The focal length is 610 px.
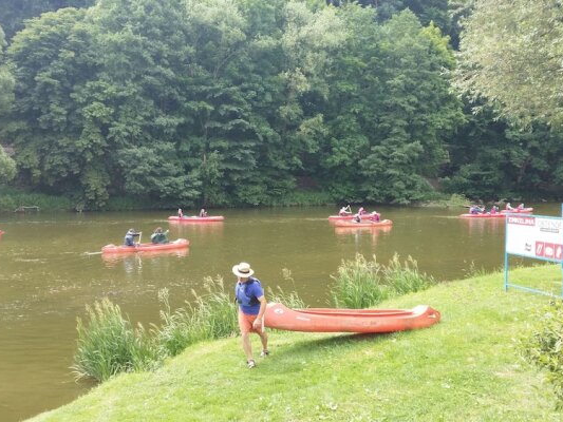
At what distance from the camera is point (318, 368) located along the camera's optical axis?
8.48m

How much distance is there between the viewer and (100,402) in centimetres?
868

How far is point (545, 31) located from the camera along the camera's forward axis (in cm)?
1351

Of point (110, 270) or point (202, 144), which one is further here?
point (202, 144)

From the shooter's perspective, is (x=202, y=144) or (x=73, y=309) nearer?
(x=73, y=309)

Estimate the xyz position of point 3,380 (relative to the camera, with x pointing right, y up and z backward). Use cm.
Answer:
(-496, -303, -1096)

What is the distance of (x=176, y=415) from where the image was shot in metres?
7.48

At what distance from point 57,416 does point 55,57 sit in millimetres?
43727

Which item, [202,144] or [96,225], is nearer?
[96,225]

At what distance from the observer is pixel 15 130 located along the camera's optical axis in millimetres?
45409

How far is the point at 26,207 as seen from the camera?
45485 millimetres

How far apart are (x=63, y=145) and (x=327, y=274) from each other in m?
32.1

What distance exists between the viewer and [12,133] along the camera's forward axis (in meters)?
46.0

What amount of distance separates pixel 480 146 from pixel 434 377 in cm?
5594

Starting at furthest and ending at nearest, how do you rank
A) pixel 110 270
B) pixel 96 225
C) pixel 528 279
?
pixel 96 225, pixel 110 270, pixel 528 279

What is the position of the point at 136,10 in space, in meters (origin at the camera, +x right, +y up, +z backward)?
(-11.42, 15.89, -48.26)

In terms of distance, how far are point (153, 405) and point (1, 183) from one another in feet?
142

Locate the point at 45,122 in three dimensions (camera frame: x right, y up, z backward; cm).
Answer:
(-1762, 660, -4590)

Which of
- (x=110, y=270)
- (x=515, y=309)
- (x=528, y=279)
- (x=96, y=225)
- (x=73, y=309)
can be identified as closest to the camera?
(x=515, y=309)

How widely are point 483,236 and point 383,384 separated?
23368mm

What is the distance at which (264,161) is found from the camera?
53.7 m

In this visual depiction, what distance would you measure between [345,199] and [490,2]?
38.3 meters

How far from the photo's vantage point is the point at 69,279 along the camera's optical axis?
2014 cm
